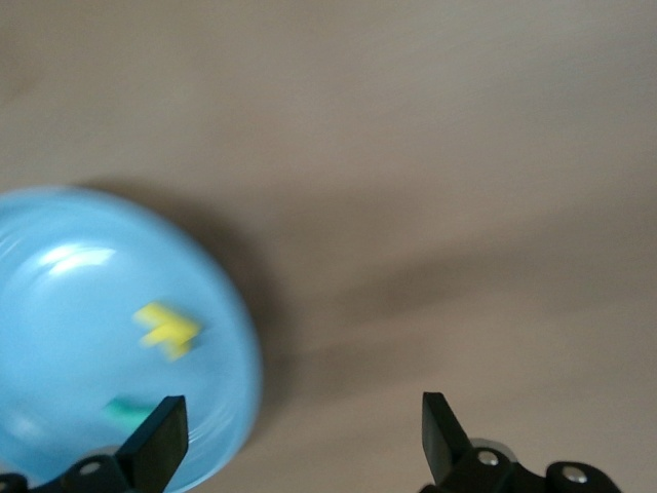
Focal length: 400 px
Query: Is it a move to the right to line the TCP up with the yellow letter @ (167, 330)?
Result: no
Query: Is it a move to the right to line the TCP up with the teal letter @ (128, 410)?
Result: no
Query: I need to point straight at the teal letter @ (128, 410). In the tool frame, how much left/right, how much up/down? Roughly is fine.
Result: left 0.12 m and down 0.05 m
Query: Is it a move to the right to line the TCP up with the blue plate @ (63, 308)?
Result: no
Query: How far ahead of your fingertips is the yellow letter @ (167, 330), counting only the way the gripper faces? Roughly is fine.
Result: roughly 0.07 m
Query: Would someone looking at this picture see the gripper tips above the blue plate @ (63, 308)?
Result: no
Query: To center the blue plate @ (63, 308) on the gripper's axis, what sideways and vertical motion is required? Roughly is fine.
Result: left 0.15 m and up 0.02 m
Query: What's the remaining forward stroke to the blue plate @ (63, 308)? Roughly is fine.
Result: roughly 0.07 m
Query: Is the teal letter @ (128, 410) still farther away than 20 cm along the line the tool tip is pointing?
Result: no
